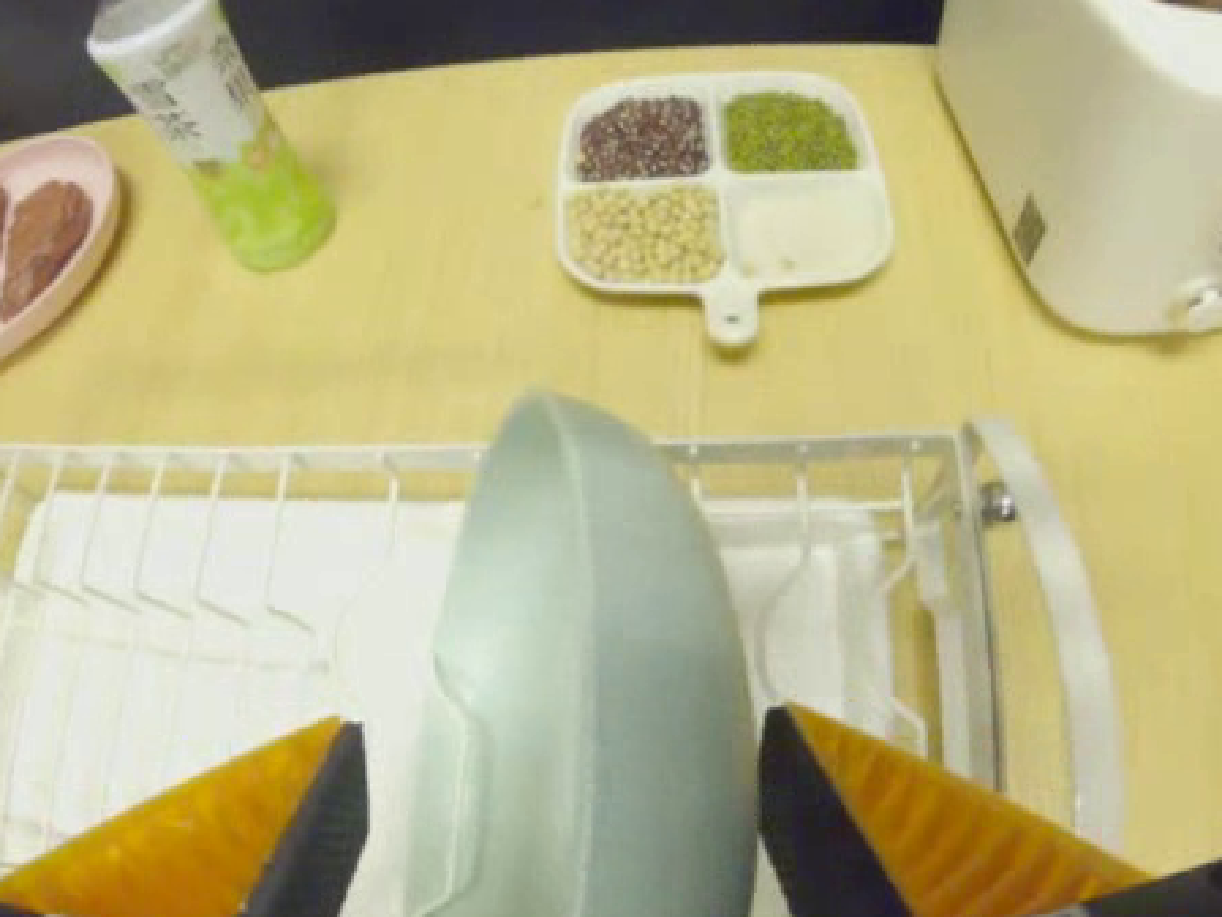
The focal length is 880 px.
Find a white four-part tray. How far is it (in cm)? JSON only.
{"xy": [722, 180], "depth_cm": 44.2}
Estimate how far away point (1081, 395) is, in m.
0.349
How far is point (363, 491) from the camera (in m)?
0.365
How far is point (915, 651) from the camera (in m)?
0.291
